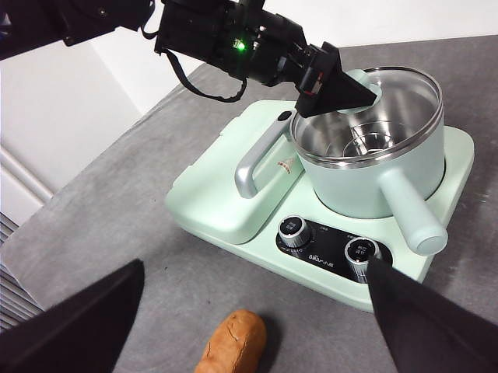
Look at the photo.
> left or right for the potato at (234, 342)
Left, that's it.
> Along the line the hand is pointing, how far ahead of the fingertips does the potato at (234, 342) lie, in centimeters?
About 17.2 cm along the axis.
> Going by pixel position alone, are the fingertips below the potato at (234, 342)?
No.
